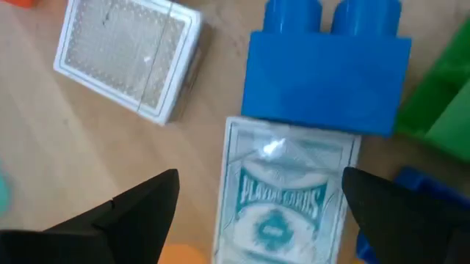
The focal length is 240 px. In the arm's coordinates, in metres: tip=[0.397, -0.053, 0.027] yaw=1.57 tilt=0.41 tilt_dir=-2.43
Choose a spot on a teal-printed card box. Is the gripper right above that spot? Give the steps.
Teal-printed card box: pixel (283, 198)
Spot straight below the gripper: (264, 170)
Gap right in the picture: about 0.010 m
Gap up in the picture: about -0.015 m
Picture right, in the arm's axes = (cos(yaw), sin(yaw)) = (cos(1.57), sin(1.57)) = (0.001, 1.000)
Picture up, in the arm's axes = (-sin(yaw), cos(yaw)) = (-1.000, 0.001)
Move = gap right * picture right + gap up * picture up = 0.010 * (0.001, 1.000) + (-0.015) * (-1.000, 0.001) = (0.015, 0.010) m
New position = tip + move = (0.397, -0.053) + (0.015, 0.010) = (0.412, -0.043) m
Length of the move = sqrt(0.015^2 + 0.010^2) = 0.018 m
Lined up (within 0.02 m)? 0.018 < 0.02, so yes
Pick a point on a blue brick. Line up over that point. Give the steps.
Blue brick: pixel (327, 73)
Spot straight below the gripper: (264, 170)
Gap right in the picture: about 0.030 m
Gap up in the picture: about 0.045 m
Picture right, in the arm's axes = (cos(yaw), sin(yaw)) = (cos(1.57), sin(1.57)) = (0.001, 1.000)
Picture up, in the arm's axes = (-sin(yaw), cos(yaw)) = (-1.000, 0.001)
Move = gap right * picture right + gap up * picture up = 0.030 * (0.001, 1.000) + 0.045 * (-1.000, 0.001) = (-0.045, 0.030) m
New position = tip + move = (0.397, -0.053) + (-0.045, 0.030) = (0.352, -0.023) m
Length of the move = sqrt((-0.045)^2 + 0.030^2) = 0.054 m
Lined up before the move (within 0.02 m)? 0.054 >= 0.02, so no
